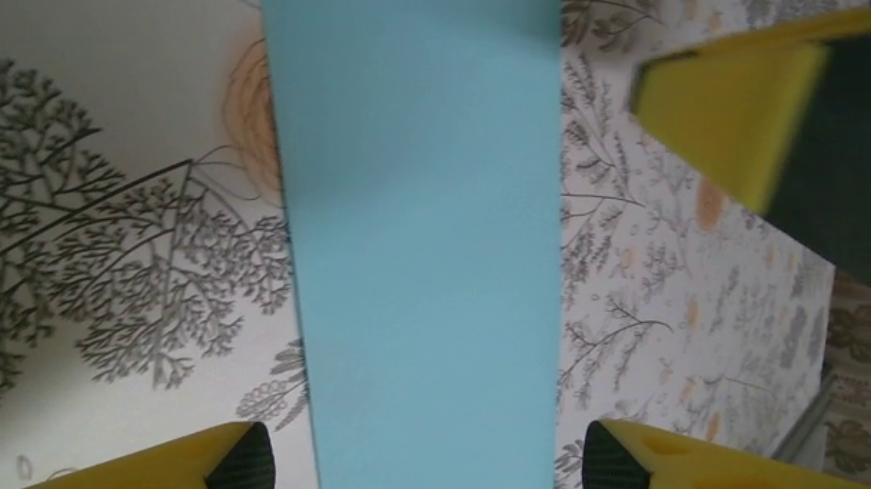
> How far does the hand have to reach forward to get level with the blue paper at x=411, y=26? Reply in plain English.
Measured along the approach axis, the fingertips are short of the blue paper at x=411, y=26 by 90 mm.
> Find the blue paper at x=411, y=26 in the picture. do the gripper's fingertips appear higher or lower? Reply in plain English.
In the picture, the gripper's fingertips appear lower than the blue paper at x=411, y=26.
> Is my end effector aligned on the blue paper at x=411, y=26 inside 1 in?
No
